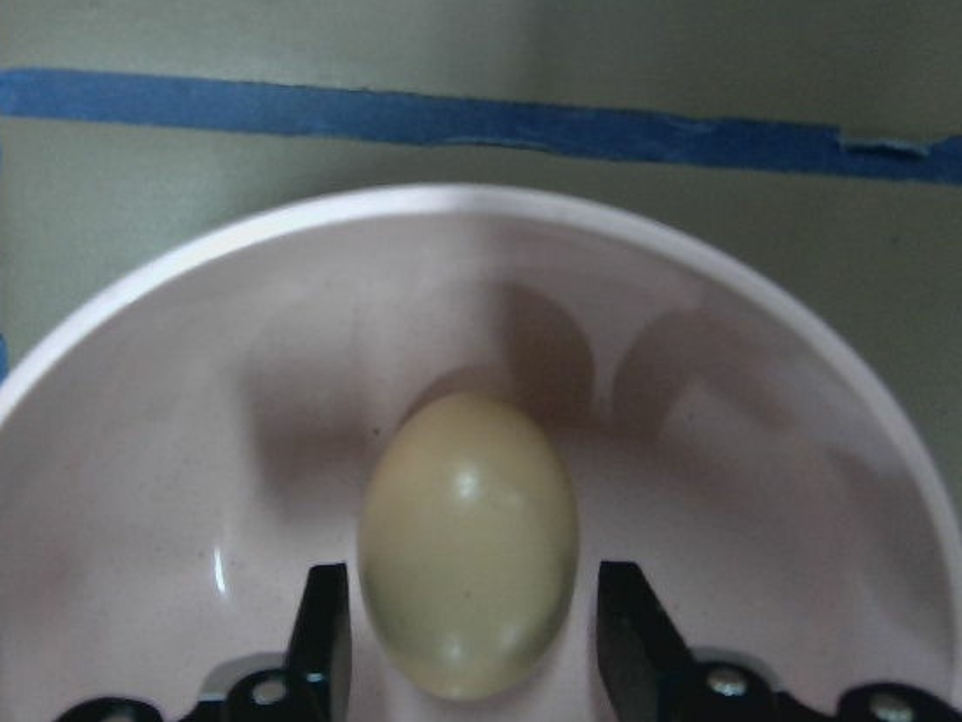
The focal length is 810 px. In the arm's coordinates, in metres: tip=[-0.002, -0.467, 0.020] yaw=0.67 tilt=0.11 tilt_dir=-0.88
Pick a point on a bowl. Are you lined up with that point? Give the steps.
Bowl: at (138, 501)
Spot straight below the gripper: (471, 611)
Error right in the image ≈ -0.064 m
Error up in the image ≈ 0.026 m
Image right, in the arm's axes = (cos(yaw), sin(yaw)) = (cos(0.67), sin(0.67)) = (0.784, 0.621)
Image up, in the arm's axes = (-sin(yaw), cos(yaw)) = (-0.621, 0.784)
Move = error right * image right + error up * image up = -0.064 * (0.784, 0.621) + 0.026 * (-0.621, 0.784) = (-0.066, -0.019) m
Goal = tip + move = (-0.002, -0.467) + (-0.066, -0.019) = (-0.068, -0.486) m
Length of the move = sqrt((-0.066)^2 + (-0.019)^2) = 0.069 m
Lined up (within 0.02 m)? 0.069 >= 0.02, so no
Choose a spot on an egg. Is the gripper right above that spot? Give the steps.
Egg: at (467, 532)
Spot straight below the gripper: (471, 611)
Error right in the image ≈ -0.002 m
Error up in the image ≈ 0.025 m
Image right, in the arm's axes = (cos(yaw), sin(yaw)) = (cos(0.67), sin(0.67)) = (0.784, 0.621)
Image up, in the arm's axes = (-sin(yaw), cos(yaw)) = (-0.621, 0.784)
Move = error right * image right + error up * image up = -0.002 * (0.784, 0.621) + 0.025 * (-0.621, 0.784) = (-0.017, 0.018) m
Goal = tip + move = (-0.002, -0.467) + (-0.017, 0.018) = (-0.019, -0.449) m
Length of the move = sqrt((-0.017)^2 + 0.018^2) = 0.025 m
Lined up (within 0.02 m)? 0.025 >= 0.02, so no
